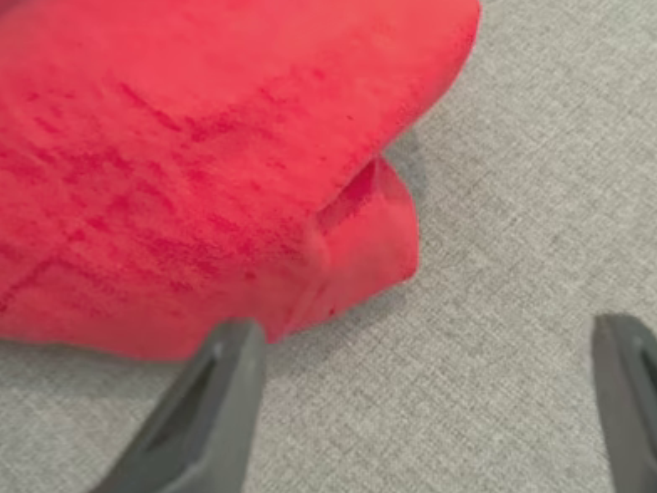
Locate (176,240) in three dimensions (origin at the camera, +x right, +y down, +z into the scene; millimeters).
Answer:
(-29, -1, 164)

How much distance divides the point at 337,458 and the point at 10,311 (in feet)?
0.24

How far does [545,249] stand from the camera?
0.22 meters

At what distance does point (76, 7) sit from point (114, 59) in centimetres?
1.5

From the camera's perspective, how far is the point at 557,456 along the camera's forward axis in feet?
0.60

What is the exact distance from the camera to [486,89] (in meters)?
0.25

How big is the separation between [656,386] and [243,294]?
0.10 meters

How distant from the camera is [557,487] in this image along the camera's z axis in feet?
0.59

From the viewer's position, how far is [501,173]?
229 mm

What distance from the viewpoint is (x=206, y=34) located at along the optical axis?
169 mm

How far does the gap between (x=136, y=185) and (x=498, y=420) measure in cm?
9.5

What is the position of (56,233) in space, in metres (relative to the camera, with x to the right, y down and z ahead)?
(-0.053, -0.002, 0.165)

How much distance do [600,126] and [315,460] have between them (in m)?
0.14

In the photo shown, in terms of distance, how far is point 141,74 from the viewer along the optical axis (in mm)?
163

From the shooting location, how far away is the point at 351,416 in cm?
18.6

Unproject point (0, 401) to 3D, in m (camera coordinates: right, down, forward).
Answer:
(-0.071, 0.034, 0.186)

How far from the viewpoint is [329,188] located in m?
0.16
